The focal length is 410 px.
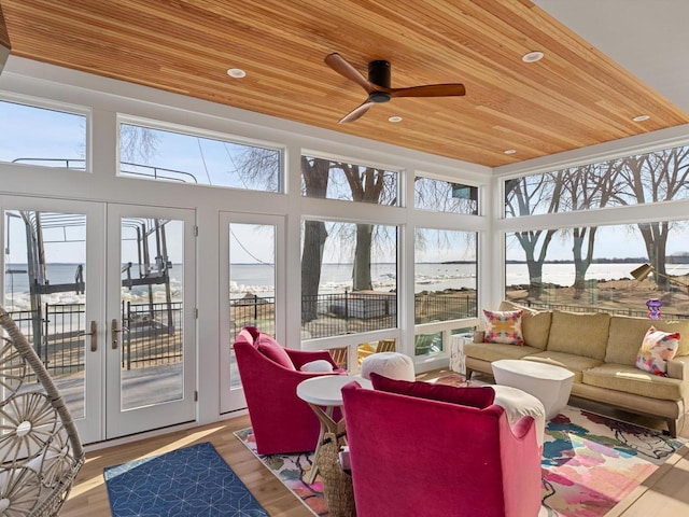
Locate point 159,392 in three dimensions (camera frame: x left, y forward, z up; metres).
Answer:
(1.66, 3.74, -1.21)

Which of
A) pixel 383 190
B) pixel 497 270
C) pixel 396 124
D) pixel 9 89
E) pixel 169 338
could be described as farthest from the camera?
pixel 497 270

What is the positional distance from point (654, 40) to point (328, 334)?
12.7 ft

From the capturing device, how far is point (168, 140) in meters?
3.87

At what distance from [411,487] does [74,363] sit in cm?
289

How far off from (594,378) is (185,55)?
4.59 m

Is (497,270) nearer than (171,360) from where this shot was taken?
No

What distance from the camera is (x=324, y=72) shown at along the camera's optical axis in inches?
130

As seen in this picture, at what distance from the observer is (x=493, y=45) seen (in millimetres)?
2902

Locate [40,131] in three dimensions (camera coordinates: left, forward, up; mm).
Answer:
(2393, 3266, 995)

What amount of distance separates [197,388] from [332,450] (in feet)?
6.41

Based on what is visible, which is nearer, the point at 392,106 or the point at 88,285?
the point at 88,285

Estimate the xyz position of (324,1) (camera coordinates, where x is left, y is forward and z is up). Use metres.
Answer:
(0.12, 2.40, 1.49)

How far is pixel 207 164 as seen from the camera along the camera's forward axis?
4059mm

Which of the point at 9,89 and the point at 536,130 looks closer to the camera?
the point at 9,89

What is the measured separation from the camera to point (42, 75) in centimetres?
317

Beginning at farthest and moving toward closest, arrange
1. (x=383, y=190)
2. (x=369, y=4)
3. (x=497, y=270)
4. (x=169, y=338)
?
1. (x=497, y=270)
2. (x=383, y=190)
3. (x=169, y=338)
4. (x=369, y=4)

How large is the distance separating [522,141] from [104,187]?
4.63 metres

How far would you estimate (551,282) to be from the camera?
5.86 meters

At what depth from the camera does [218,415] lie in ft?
13.1

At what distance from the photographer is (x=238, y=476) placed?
2949 mm

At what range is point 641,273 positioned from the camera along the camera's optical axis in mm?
4500

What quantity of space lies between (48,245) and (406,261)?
153 inches
